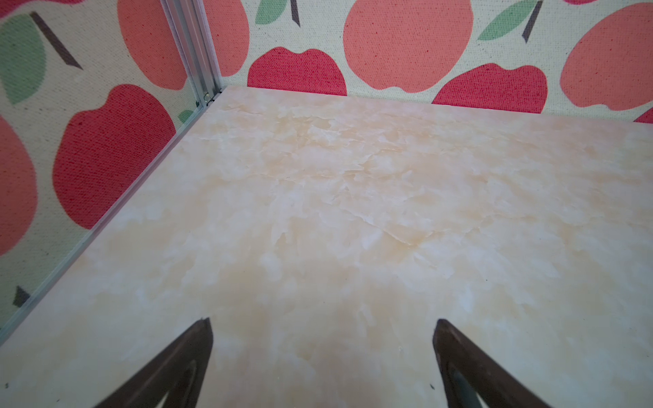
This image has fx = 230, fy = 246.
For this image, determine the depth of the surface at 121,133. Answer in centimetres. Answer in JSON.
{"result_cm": 28.0}

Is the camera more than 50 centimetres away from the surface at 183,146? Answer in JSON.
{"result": false}

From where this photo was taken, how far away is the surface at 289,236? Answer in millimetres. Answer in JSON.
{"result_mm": 204}

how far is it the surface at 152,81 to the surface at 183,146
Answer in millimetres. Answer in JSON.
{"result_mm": 124}

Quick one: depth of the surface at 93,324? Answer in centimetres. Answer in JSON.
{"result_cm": 15.5}

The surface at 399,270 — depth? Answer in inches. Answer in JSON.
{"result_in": 7.3}

